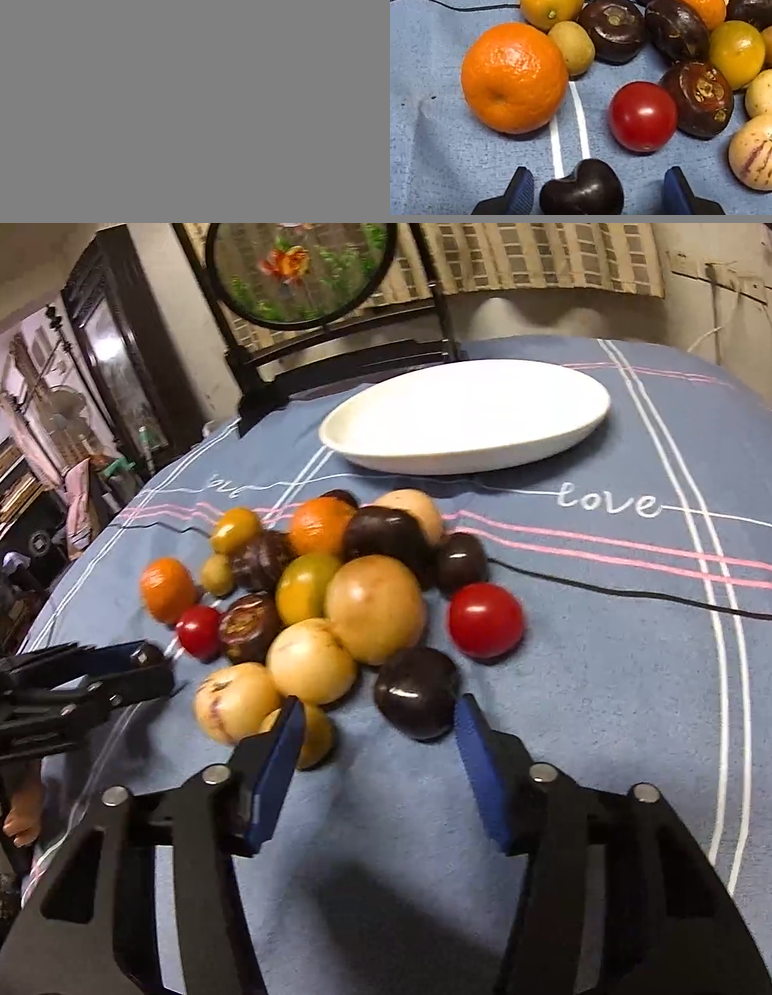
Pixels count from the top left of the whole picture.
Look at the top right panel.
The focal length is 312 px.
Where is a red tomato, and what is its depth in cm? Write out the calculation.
Position in the image: (643, 116)
Opposite edges: (642, 81), (642, 154)
Size in the image = 154 − 81 = 73 px
Physical size ≈ 3.3 cm
Distance from the camera = focal length × physical size ÷ size in the image = 312 × 3.3 ÷ 73 = 14.1 cm
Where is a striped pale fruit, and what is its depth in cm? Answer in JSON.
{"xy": [768, 160], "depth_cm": 12.5}
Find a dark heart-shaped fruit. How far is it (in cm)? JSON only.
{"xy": [581, 206], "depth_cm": 10.4}
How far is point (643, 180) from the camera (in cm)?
13.5
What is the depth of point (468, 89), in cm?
11.7
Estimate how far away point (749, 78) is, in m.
0.167
